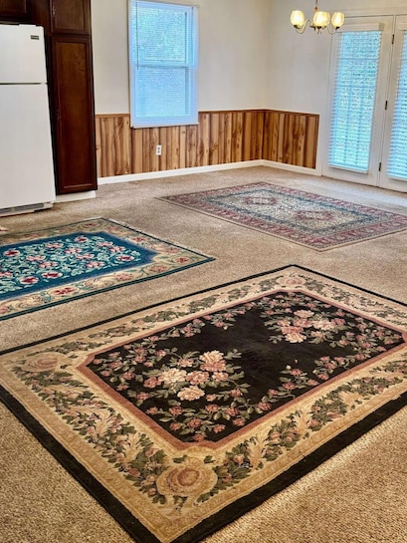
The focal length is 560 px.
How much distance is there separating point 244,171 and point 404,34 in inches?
107

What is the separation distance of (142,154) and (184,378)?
15.7 ft

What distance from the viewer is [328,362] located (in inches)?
109

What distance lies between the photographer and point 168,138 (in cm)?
714

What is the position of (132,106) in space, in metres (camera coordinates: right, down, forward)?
(-0.85, -1.98, 6.67)

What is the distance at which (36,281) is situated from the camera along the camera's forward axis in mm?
3760

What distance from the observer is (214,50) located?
23.7 feet

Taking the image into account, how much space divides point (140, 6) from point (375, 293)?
4.67 metres

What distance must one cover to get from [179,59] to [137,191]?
191cm

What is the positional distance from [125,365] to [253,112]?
595 centimetres

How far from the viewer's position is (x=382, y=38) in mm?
6350

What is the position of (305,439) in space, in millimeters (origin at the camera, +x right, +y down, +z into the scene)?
(393, 641, 2227)

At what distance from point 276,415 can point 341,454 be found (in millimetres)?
322

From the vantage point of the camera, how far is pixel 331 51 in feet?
22.8

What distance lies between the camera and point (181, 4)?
22.0 ft

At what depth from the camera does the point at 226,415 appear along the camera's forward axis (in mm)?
2372

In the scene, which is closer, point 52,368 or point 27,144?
point 52,368

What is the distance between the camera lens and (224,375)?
2667 mm

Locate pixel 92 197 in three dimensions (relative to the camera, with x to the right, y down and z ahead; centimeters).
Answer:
(-118, -79, 604)

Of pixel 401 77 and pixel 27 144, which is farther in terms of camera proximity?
pixel 401 77

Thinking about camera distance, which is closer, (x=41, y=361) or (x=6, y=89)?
(x=41, y=361)

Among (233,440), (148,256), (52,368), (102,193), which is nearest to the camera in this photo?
(233,440)

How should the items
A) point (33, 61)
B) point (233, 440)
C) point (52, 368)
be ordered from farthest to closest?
point (33, 61), point (52, 368), point (233, 440)
